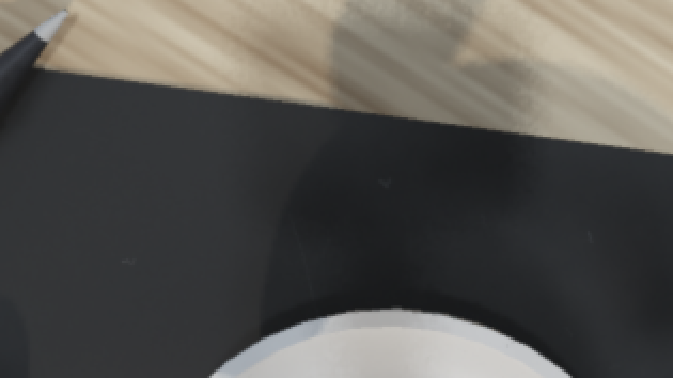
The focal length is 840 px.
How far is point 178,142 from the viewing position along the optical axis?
171 mm

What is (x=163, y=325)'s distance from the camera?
18.2 cm

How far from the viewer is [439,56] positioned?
158mm

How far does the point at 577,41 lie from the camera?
153 mm

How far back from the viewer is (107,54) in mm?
169

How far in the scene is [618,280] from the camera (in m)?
0.163

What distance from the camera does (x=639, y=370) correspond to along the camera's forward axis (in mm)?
168

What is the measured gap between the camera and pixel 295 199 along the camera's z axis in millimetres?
170
